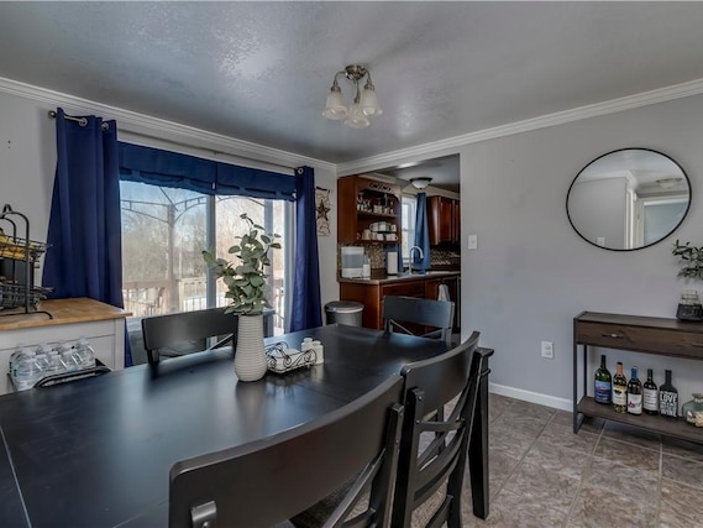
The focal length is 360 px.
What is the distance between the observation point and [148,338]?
154cm

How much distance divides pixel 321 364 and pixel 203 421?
1.84ft

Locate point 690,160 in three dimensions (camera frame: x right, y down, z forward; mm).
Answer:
(2131, -652, 2208)

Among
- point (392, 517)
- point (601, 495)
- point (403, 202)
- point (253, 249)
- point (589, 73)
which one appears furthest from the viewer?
point (403, 202)

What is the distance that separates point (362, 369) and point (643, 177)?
7.75 ft

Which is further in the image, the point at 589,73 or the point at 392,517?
the point at 589,73

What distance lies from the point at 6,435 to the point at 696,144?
11.2ft

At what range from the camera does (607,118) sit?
2.49 m

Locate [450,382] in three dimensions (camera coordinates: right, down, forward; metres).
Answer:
(0.26, 0.31, 0.94)

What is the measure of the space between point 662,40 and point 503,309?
1.97 m

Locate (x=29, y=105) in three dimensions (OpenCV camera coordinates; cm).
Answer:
(-201, -99, 237)

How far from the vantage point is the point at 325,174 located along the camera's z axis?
4239 mm

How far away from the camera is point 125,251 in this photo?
284 centimetres

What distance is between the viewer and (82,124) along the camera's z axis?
97.8 inches

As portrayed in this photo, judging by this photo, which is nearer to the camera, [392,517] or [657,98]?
[392,517]

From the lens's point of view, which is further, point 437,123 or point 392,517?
point 437,123

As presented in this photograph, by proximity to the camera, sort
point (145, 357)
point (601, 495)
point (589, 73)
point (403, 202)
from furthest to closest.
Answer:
point (403, 202)
point (145, 357)
point (589, 73)
point (601, 495)

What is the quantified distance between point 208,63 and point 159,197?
1.40 meters

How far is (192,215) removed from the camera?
3213mm

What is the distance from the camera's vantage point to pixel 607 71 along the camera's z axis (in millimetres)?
2040

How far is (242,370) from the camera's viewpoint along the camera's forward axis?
1.26 metres

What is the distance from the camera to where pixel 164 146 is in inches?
118

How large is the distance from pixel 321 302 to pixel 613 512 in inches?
117
